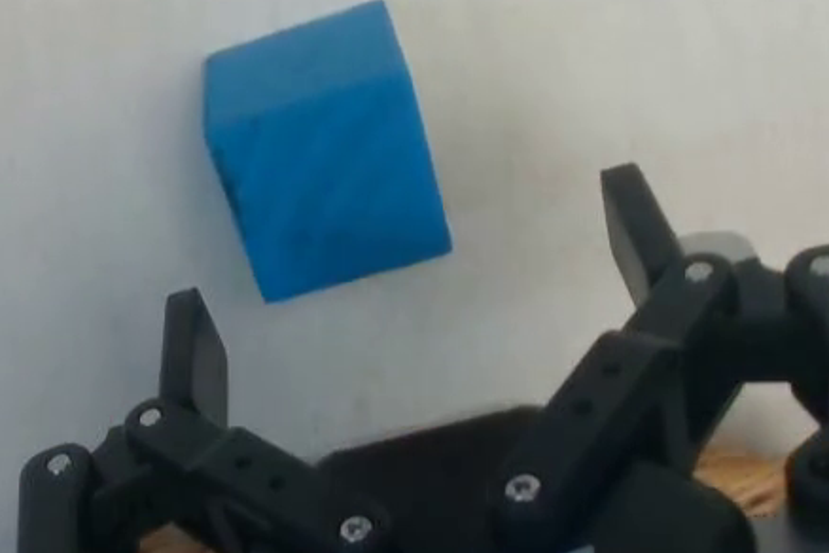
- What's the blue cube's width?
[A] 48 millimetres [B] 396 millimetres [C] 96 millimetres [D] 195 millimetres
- A
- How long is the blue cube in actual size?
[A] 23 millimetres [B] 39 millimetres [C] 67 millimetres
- C
